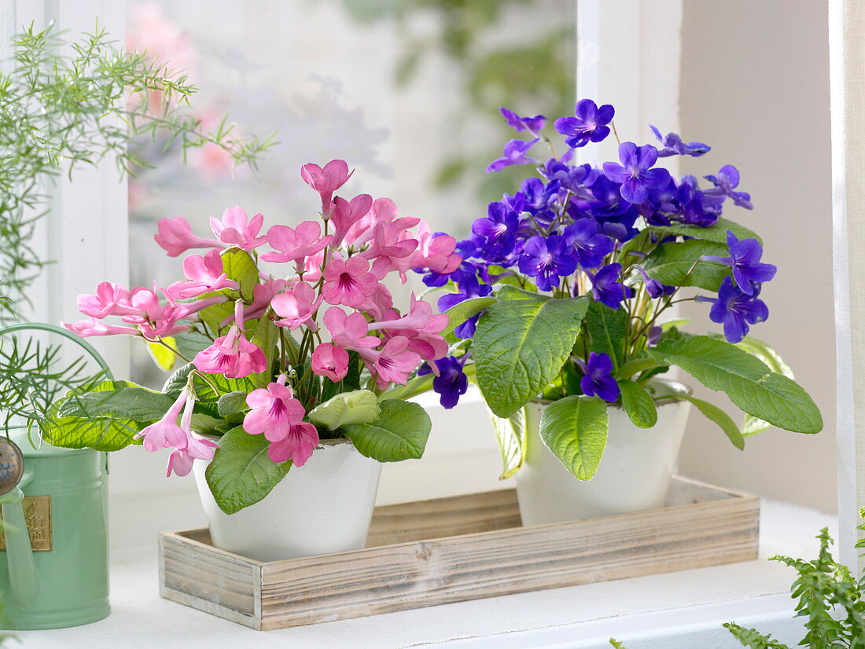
the pink streptocarpus flower at pixel column 178, row 436 observed depth (metres) = 1.04
the green leaf at pixel column 744, row 381 z distance from camera (metres) = 1.15
the white ceramic pot at pixel column 302, row 508 ↔ the pink flowering plant at pixel column 270, row 343 distance (metres) = 0.12
further back: the pink flowering plant at pixel column 270, row 343 or the point at column 814, row 451 = point at column 814, row 451
3D distance between the pink streptocarpus flower at pixel column 178, row 436 and the green leaf at pixel column 744, row 381 (metres) = 0.41
nearer of the point at column 621, row 497 and the point at column 779, row 327 = point at column 621, row 497
estimated depth of the potted plant at pixel column 609, row 317 (metres) = 1.22
depth offset the point at column 410, row 129 relative to the white ceramic pot at pixel column 302, row 508 (metres) = 0.35
